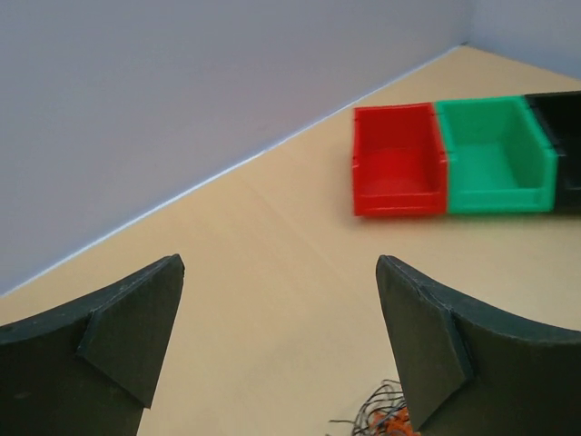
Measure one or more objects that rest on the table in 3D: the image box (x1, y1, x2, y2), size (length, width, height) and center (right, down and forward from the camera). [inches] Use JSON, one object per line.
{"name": "red plastic bin", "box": [352, 103, 448, 216], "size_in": [6.9, 4.6, 3.0], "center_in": [5.9, -3.0, 20.1]}

